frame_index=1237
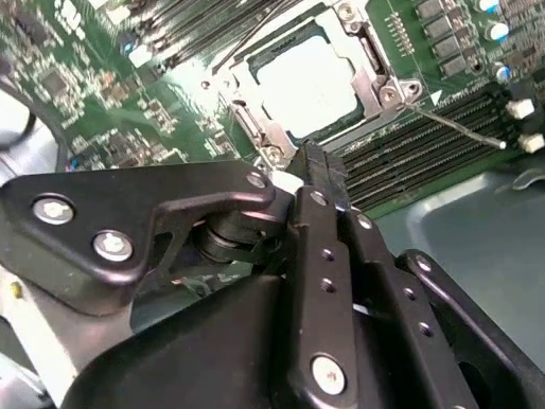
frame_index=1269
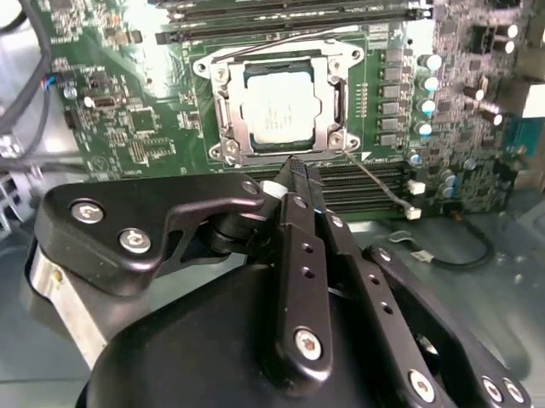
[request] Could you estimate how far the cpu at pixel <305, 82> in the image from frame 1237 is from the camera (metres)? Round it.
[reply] 0.21m
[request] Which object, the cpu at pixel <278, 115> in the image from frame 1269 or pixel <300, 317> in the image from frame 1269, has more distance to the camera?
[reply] the cpu at pixel <278, 115> in the image from frame 1269
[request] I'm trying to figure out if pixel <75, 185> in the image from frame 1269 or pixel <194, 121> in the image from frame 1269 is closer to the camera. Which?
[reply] pixel <75, 185> in the image from frame 1269
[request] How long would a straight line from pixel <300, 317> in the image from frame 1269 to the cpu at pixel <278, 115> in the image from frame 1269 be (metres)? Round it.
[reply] 0.16m
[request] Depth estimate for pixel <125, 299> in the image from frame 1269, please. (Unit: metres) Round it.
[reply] 0.07m
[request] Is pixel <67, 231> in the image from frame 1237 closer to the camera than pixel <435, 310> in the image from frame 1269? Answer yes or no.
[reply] yes
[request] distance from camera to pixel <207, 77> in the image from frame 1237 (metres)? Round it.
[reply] 0.22m
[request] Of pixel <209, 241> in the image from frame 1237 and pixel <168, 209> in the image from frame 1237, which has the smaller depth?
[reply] pixel <168, 209> in the image from frame 1237
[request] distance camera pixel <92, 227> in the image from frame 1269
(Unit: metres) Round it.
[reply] 0.07m
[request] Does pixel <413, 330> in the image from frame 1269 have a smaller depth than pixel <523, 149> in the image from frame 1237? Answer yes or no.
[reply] yes
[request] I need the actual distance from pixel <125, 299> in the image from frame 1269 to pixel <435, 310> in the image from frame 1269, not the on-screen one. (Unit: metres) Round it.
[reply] 0.08m
